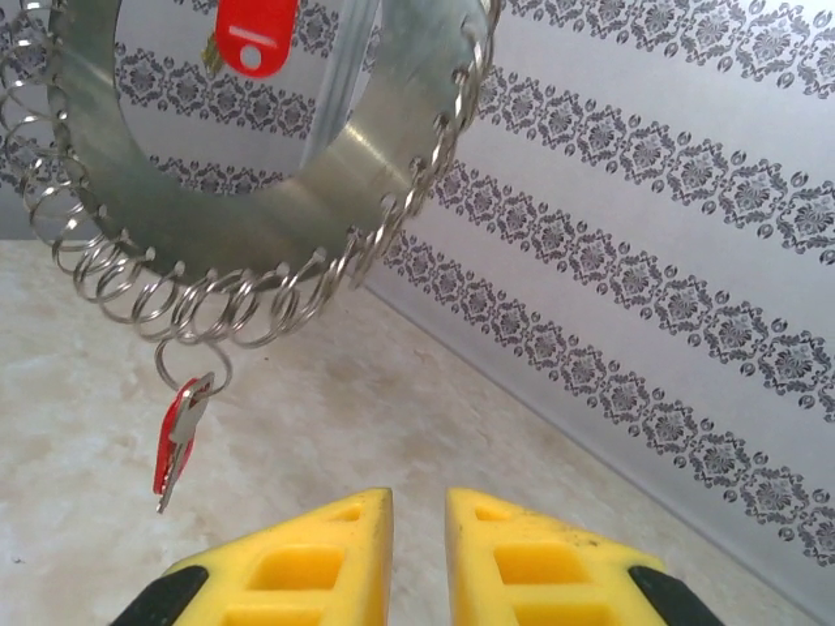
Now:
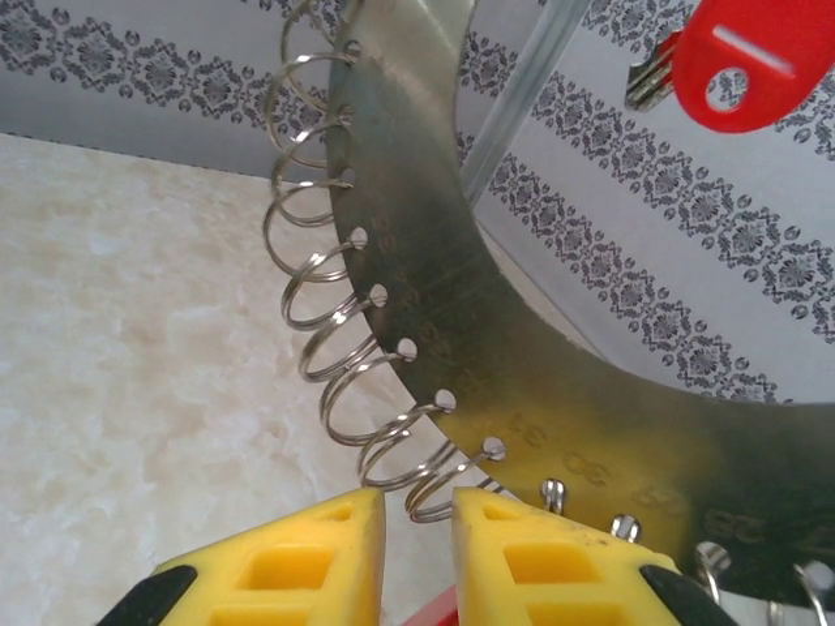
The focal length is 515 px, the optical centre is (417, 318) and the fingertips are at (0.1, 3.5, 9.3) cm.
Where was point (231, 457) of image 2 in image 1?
[82, 469]
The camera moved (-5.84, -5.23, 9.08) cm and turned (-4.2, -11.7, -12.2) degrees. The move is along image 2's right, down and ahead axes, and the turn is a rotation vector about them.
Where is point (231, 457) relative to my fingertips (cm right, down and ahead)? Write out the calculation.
In image 1: (82, 469)
Lens distortion: small
Corrected for the turn = (82, 469) rotated by (4.2, 11.7, 12.2) degrees = (201, 361)
Parallax in y = 361 - 457 = -96 px
Pixels from centre = 361 - 318 = 43 px
Depth = (focal length * move down - pixels from centre * move ahead) / parallax = (515 * (-5.23) - 43 * 9.08) / (-96) = (-2693.45 - 390.44) / (-96) = -3083.89 / (-96) = 32.1 cm
Right of the camera = (x - centre x) * depth / focal length = (231 - 417) * 32.1 / 515 = -11.6 cm
Down from the camera = (y - centre y) * depth / focal length = (457 - 318) * 32.1 / 515 = 8.7 cm
From the fingertips = (right, down, depth) - fingertips = (-11.6, 8.7, 32.1) - (0.1, 3.5, 9.3) = (-11.7, 5.2, 22.8) cm
Would closing now pinch that exact spot? no
